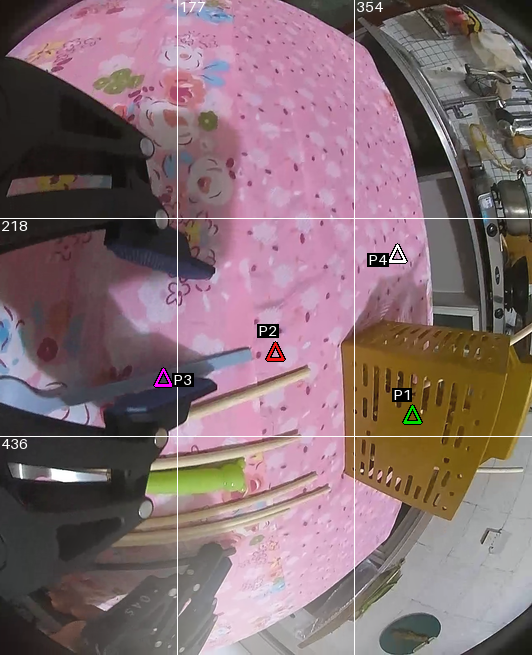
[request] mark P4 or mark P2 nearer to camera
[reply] Mark P2.
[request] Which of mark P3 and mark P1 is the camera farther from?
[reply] Mark P1.
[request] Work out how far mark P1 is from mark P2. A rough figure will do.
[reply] 11 cm.
